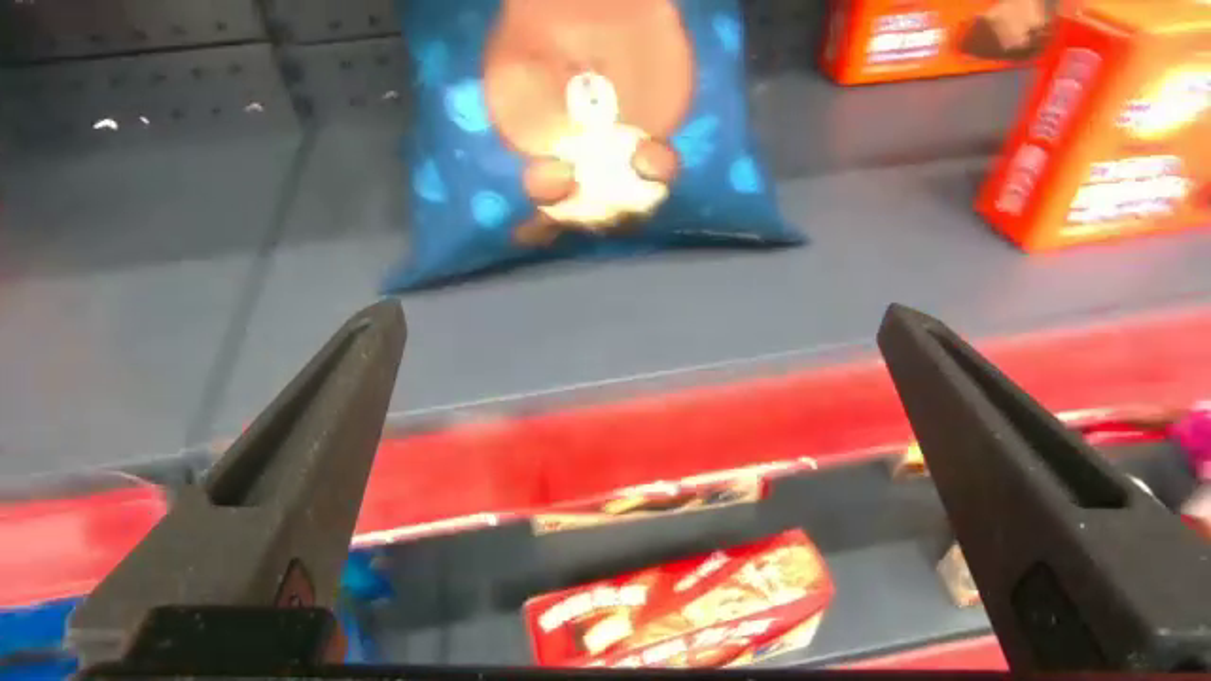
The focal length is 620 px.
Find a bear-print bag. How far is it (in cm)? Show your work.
Pixel: (581, 154)
Opposite edges: (405, 145), (746, 105)
Apparent size = √((746 − 405)² + (145 − 105)²) = 343 px
Physical size ≈ 15.7 cm
Distance from the camera = focal length × physical size ÷ apparent size = 620 × 15.7 ÷ 343 = 28.4 cm
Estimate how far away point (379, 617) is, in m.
0.626
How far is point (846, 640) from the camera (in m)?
0.604
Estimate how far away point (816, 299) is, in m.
0.290
